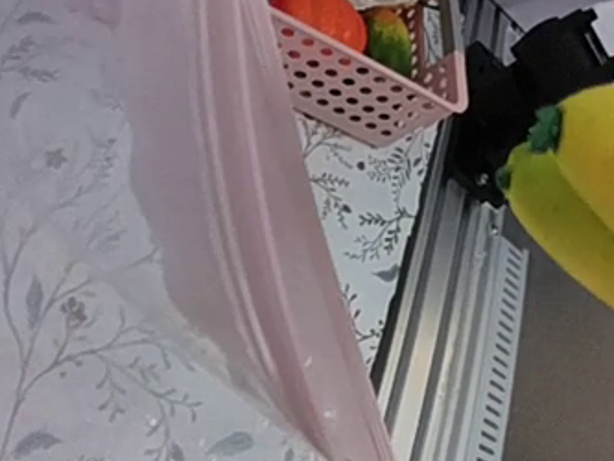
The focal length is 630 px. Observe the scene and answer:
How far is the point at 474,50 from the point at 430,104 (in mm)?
244

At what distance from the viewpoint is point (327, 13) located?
39.4 centimetres

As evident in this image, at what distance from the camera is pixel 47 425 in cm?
28.5

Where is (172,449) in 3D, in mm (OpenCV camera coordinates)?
(-72, 116, 317)

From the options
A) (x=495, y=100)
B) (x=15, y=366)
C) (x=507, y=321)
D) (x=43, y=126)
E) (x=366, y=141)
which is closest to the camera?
(x=15, y=366)

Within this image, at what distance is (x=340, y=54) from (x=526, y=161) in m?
0.318

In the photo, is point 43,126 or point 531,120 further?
point 531,120

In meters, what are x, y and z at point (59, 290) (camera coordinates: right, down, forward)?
(-0.130, 0.033, 0.313)

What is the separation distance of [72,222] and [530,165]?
292 millimetres

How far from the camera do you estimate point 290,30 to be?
14.62 inches

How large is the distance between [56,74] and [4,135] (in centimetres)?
5.4

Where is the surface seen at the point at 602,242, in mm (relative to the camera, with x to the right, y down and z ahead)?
(42, 2, 83)

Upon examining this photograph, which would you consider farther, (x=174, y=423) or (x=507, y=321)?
(x=507, y=321)

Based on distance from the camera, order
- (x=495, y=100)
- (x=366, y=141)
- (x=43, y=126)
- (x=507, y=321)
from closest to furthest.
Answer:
(x=43, y=126)
(x=366, y=141)
(x=507, y=321)
(x=495, y=100)

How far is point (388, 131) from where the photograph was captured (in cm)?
46.3

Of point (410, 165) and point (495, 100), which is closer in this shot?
point (410, 165)

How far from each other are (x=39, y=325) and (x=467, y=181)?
14.71 inches

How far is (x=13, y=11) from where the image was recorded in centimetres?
34.8

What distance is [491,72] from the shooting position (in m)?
0.625

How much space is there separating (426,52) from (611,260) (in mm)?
442

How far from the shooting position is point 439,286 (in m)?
0.476

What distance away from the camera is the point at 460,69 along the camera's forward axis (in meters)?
0.453

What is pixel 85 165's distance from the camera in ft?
1.134
